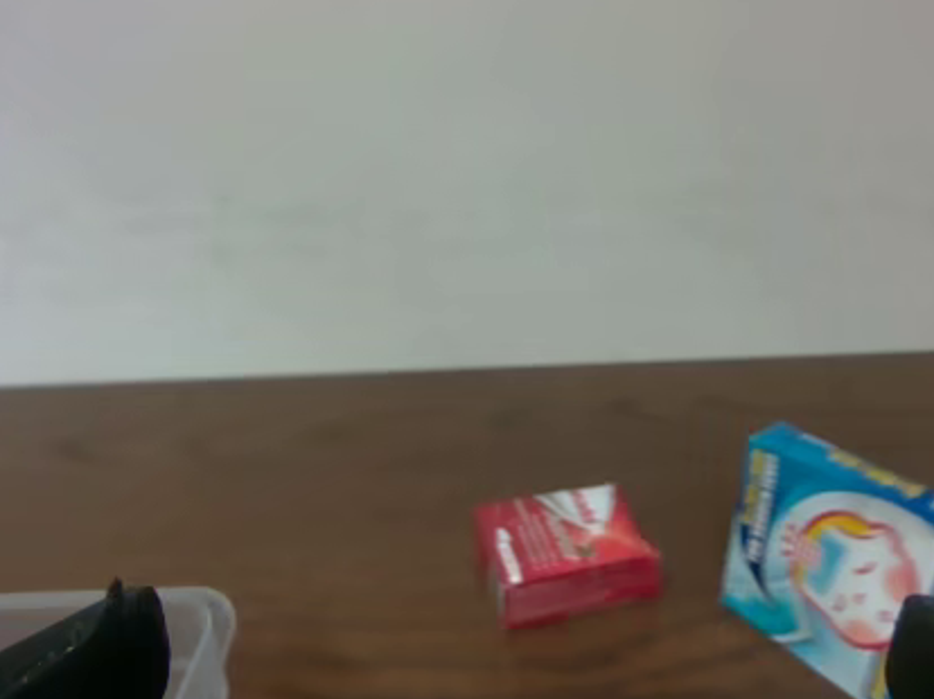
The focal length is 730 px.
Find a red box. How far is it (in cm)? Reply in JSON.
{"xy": [569, 558], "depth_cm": 37.2}
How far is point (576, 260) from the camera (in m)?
0.607
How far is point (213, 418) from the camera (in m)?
0.582
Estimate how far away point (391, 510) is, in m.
0.468
